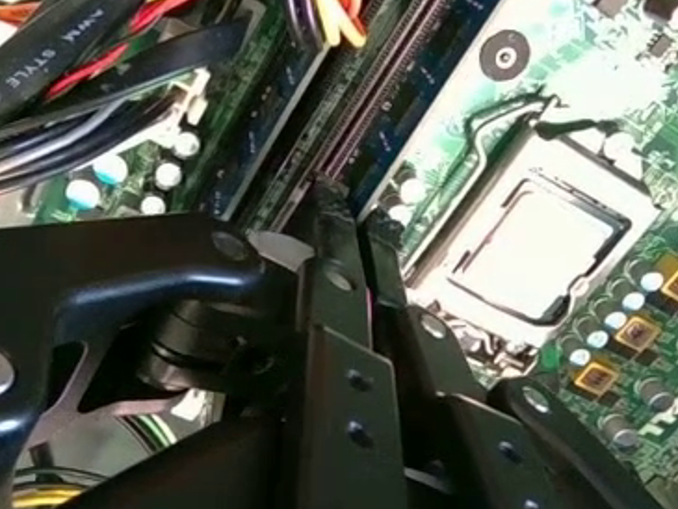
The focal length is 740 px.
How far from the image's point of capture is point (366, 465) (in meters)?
0.080

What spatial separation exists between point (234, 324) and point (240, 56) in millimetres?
76

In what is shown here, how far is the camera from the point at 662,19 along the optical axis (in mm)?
170

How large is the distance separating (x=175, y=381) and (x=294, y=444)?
35 mm

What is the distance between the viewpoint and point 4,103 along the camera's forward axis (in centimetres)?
11.1

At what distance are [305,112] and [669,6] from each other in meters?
0.082

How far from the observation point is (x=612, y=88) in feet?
0.601

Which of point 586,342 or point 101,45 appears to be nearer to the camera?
point 101,45

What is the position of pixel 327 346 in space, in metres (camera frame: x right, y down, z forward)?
(-0.002, 0.012, 0.098)

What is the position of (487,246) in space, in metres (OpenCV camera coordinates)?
(0.038, -0.002, 0.195)

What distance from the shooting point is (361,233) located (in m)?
0.156

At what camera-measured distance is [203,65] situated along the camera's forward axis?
0.406 ft

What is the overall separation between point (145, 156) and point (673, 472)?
0.207 m

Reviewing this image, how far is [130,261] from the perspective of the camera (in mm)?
97

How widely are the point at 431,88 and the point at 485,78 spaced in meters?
0.017

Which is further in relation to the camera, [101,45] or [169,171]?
[169,171]

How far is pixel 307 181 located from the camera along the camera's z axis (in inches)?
7.10

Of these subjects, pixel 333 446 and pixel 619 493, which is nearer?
pixel 333 446

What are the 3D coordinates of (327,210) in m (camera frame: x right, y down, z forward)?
(-0.002, -0.009, 0.150)

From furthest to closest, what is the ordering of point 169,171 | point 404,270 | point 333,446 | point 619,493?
point 404,270 → point 169,171 → point 619,493 → point 333,446

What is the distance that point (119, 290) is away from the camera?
92 mm

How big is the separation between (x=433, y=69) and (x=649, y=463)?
16.3cm

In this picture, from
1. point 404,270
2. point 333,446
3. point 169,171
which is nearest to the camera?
point 333,446
